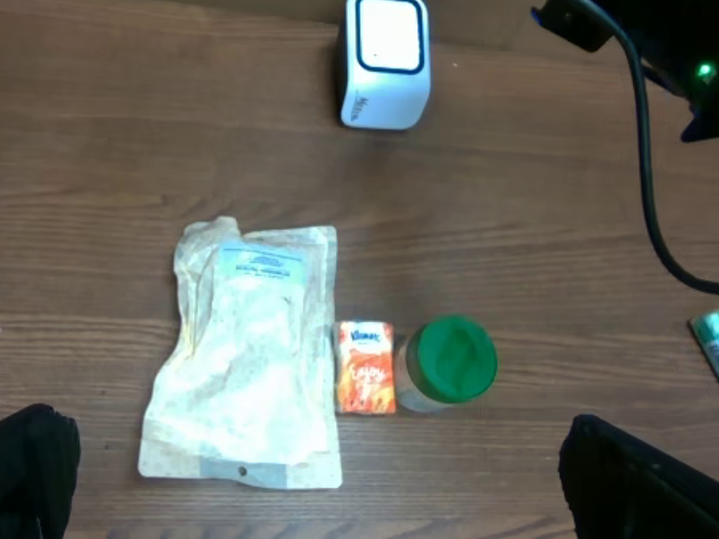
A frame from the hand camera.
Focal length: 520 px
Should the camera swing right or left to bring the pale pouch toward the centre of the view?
left

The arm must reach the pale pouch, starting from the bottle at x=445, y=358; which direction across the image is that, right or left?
left

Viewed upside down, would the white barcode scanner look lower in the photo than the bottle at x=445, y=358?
yes

